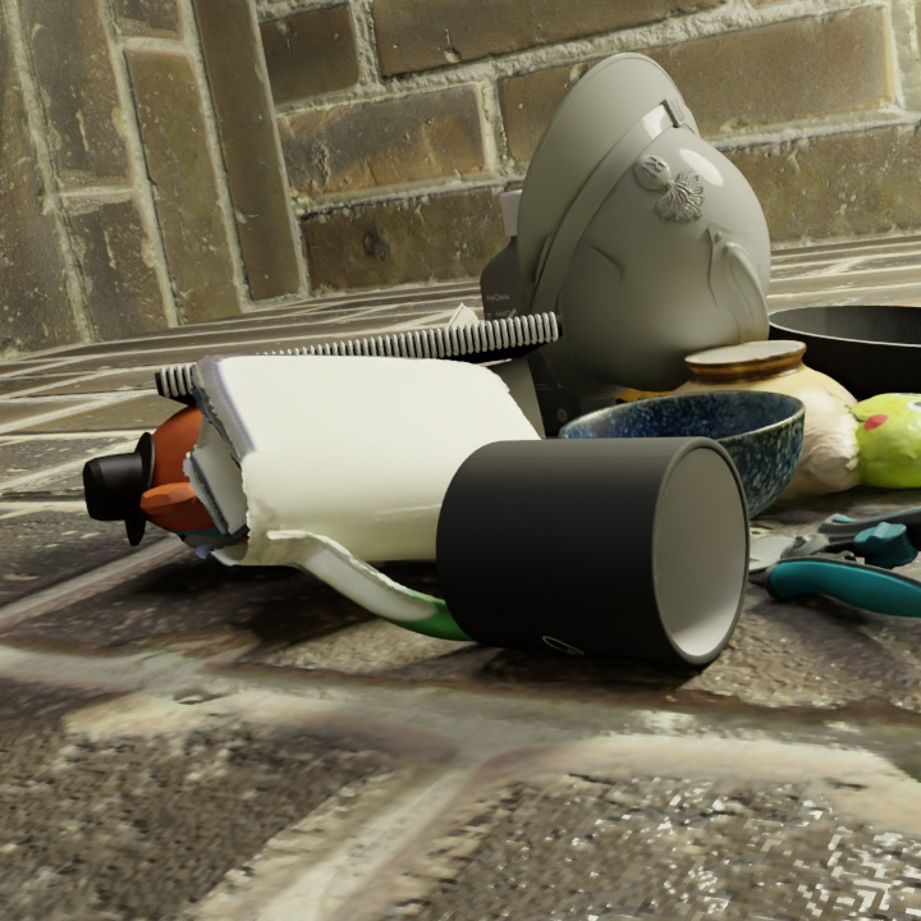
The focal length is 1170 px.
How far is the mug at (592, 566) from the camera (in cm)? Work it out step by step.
Edge pixels: (436, 552), (749, 552)
Real span ≈ 11.6 cm
Apparent span = 749 - 436 = 313 px
Distance = focal length * real span / apparent span = 1170 * 11.6 / 313 = 43.4 cm
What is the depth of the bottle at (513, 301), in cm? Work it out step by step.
Edge pixels: (504, 190), (612, 402)
Real span ≈ 17.3 cm
Apparent span = sqrt((612 - 504)^2 + (402 - 190)^2) = 238 px
Distance = focal length * real span / apparent span = 1170 * 17.3 / 238 = 85.0 cm
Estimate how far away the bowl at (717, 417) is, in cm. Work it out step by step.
Edge pixels: (577, 418), (776, 500)
Real span ≈ 10.0 cm
Apparent span = sqrt((776 - 577)^2 + (500 - 418)^2) = 215 px
Distance = focal length * real span / apparent span = 1170 * 10.0 / 215 = 54.4 cm
